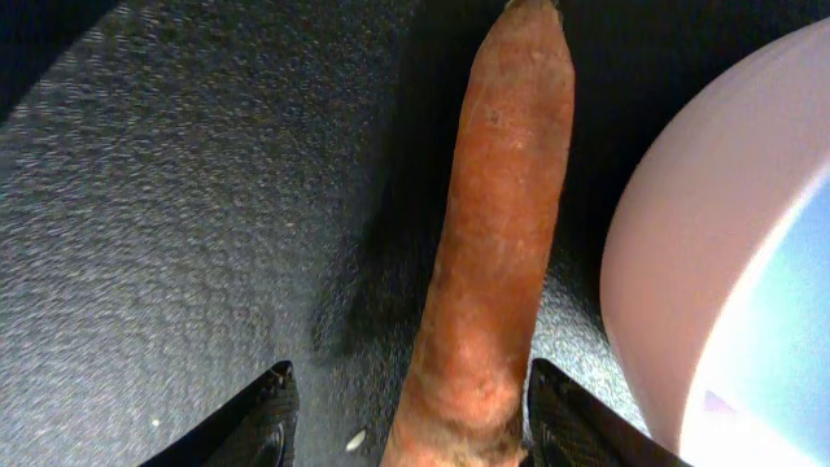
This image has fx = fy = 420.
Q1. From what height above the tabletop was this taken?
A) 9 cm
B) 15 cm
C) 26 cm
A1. A)

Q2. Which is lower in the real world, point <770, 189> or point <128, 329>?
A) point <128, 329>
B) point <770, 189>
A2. A)

